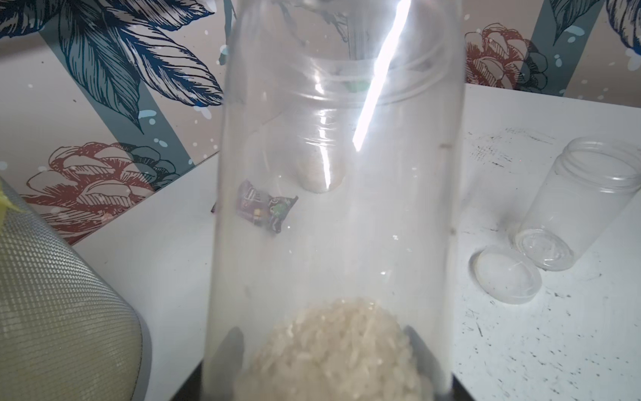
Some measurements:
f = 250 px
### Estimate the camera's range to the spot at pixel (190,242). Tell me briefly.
From where the picture was taken, the spot at pixel (190,242) is about 14.4 inches away.

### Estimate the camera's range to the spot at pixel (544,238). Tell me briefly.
From where the picture was taken, the spot at pixel (544,238) is about 10.8 inches away.

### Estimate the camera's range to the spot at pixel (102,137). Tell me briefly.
From where the picture was taken, the spot at pixel (102,137) is about 16.3 inches away.

